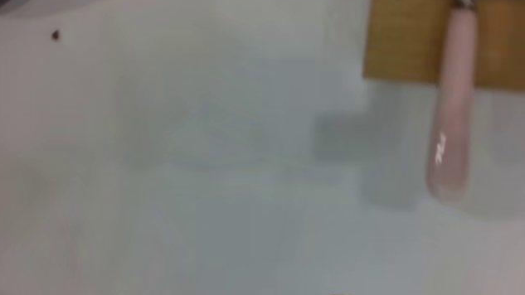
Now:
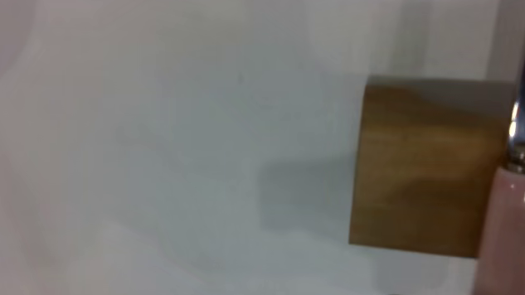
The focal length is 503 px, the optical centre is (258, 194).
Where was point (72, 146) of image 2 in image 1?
[162, 51]
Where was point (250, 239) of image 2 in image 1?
[283, 123]
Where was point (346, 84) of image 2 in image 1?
[356, 4]
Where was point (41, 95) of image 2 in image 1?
[145, 12]
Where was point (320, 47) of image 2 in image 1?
out of view
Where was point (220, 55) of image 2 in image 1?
out of view
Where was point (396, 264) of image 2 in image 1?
[385, 140]
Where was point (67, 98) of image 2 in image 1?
[164, 14]
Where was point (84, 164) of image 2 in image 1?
[169, 65]
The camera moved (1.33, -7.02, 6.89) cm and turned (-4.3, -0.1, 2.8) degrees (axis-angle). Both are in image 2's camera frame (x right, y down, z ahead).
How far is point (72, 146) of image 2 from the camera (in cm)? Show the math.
Match in image 1: (162, 51)
Lens distortion: small
Without the rotation = (162, 51) rotated by (4.3, 0.1, -2.8) degrees = (153, 14)
Parallax in y = 14 − 146 = -132 px
Pixels from centre = 14 − 194 = -180 px
Depth = (focal length × move down − pixels from centre × move ahead) ÷ parallax = (503 × (-7.02) − (-180) × 6.89) ÷ (-132) = (-3531.06 − (-1240.2)) ÷ (-132) = -2290.86 ÷ (-132) = 17.4 cm
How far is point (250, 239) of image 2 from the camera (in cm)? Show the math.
Match in image 1: (283, 123)
Lens distortion: small
Without the rotation = (283, 123) rotated by (4.3, 0.1, -2.8) degrees = (280, 83)
Parallax in y = 83 − 239 = -156 px
Pixels from centre = 83 − 194 = -111 px
Depth = (focal length × move down − pixels from centre × move ahead) ÷ parallax = (503 × (-7.02) − (-111) × 6.89) ÷ (-156) = (-3531.06 − (-764.79)) ÷ (-156) = -2766.27 ÷ (-156) = 17.7 cm
